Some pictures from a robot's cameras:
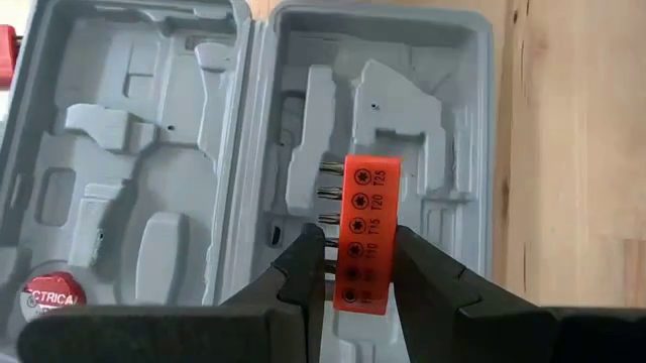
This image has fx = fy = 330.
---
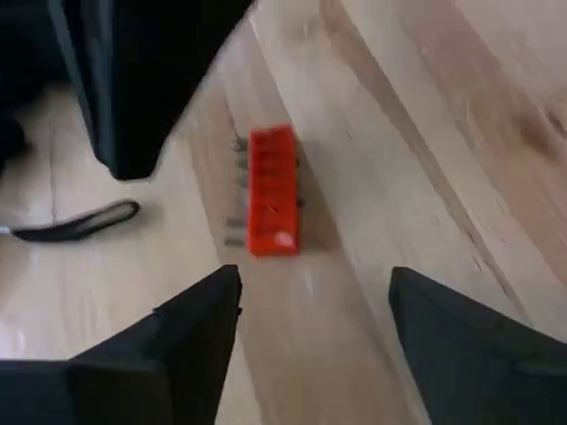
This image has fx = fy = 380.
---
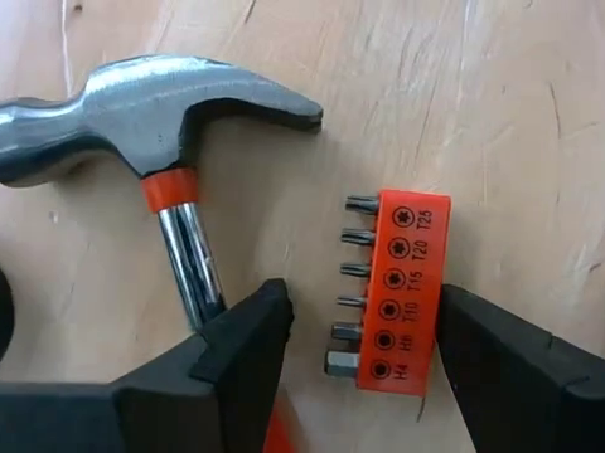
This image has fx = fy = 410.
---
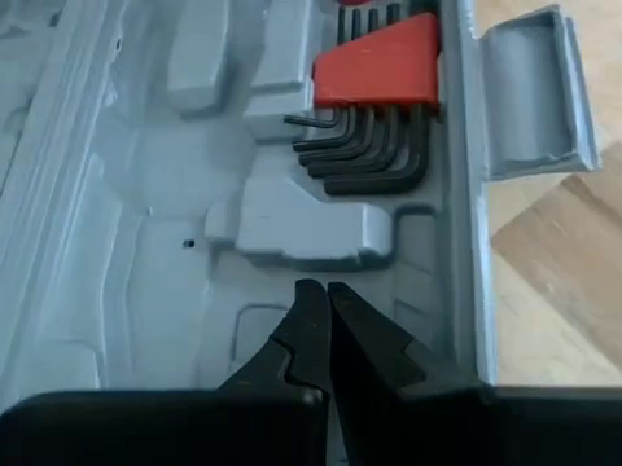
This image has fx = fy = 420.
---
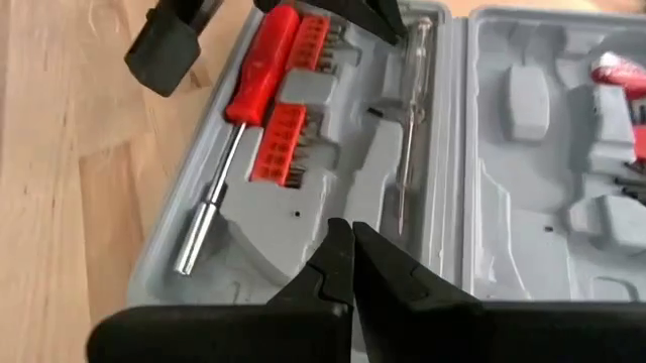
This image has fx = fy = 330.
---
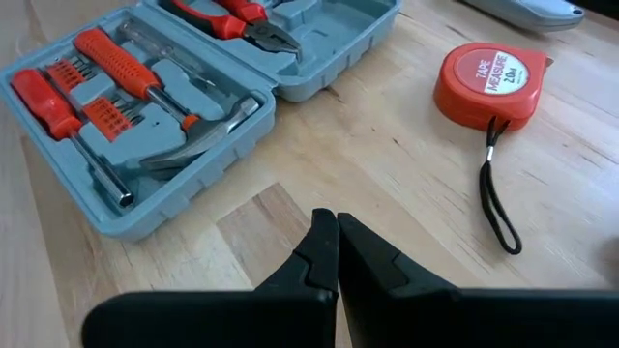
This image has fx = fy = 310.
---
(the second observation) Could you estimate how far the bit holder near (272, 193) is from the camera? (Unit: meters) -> about 0.135 m
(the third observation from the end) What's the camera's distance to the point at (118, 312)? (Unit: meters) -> about 0.143 m
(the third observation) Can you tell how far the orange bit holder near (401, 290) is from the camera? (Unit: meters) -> about 0.092 m
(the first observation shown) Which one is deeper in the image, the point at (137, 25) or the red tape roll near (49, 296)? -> the point at (137, 25)
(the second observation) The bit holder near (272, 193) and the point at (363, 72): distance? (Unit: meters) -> about 0.067 m
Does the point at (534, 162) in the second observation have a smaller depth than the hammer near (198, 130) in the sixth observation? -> yes
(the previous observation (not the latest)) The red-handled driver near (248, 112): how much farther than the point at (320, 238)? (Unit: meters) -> about 0.026 m
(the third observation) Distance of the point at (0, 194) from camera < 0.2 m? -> yes
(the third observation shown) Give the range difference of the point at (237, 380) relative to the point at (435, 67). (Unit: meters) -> about -0.031 m
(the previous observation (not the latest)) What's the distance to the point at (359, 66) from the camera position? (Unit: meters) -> about 0.208 m
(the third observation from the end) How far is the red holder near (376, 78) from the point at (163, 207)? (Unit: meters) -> about 0.086 m
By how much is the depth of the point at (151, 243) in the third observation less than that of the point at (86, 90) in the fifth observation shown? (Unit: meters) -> 0.112 m
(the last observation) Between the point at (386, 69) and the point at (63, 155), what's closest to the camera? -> the point at (63, 155)
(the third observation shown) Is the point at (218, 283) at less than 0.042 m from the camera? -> no
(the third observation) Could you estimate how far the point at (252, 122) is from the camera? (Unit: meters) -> about 0.101 m
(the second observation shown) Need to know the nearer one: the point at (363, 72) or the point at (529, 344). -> the point at (529, 344)
